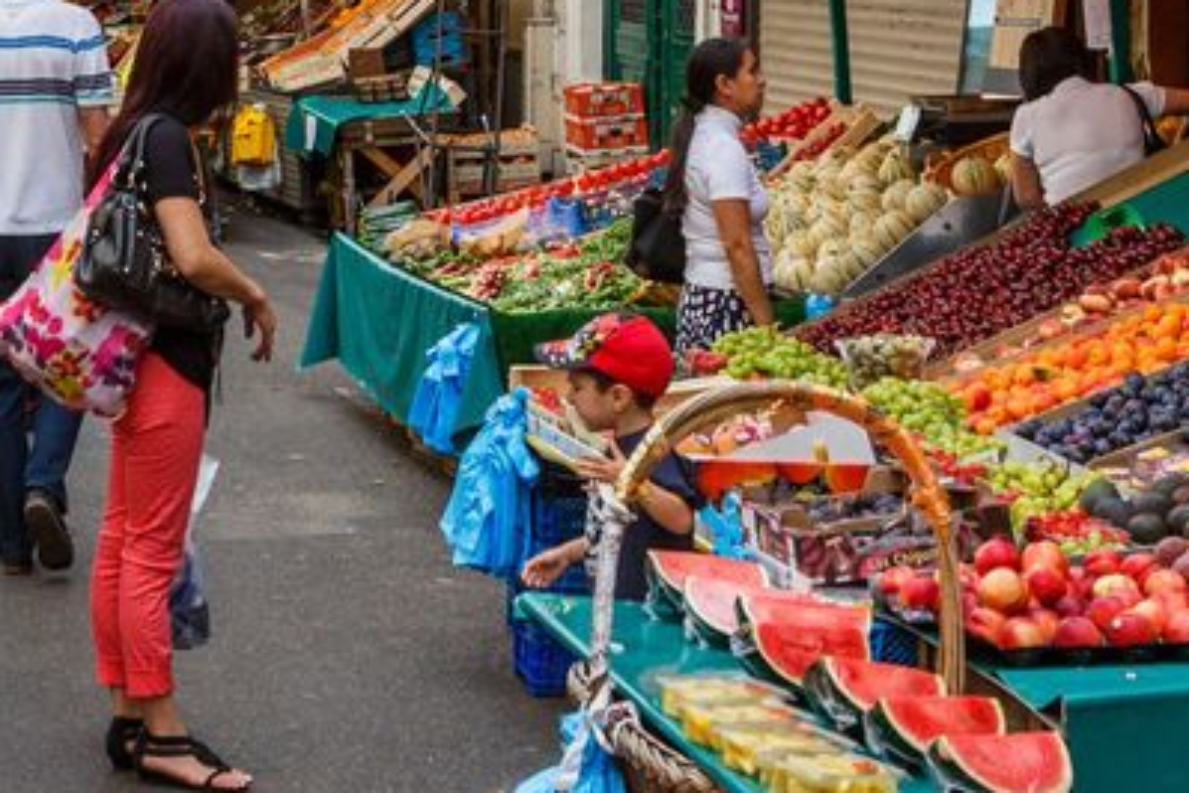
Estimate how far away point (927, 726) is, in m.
4.176
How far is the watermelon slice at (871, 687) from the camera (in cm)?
432.2
